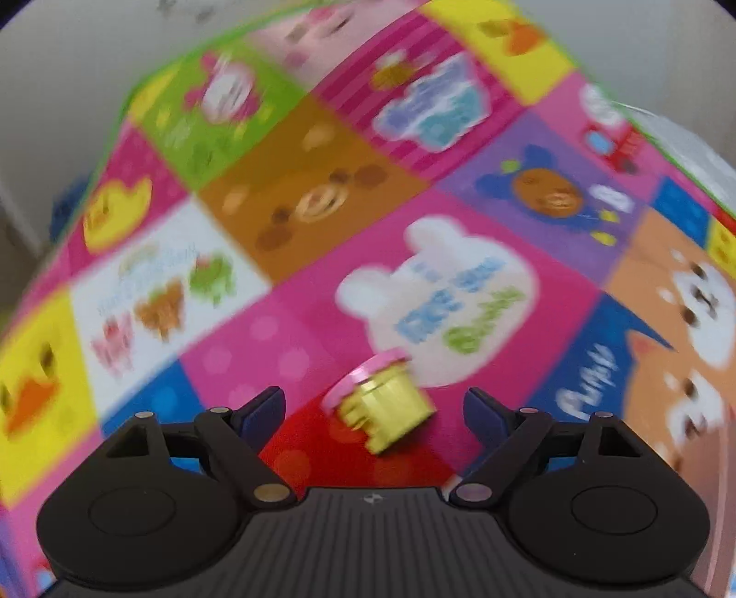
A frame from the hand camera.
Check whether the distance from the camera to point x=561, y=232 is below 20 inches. yes
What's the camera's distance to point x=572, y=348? approximately 21.8 centimetres
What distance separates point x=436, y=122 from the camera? approximately 36.4 centimetres
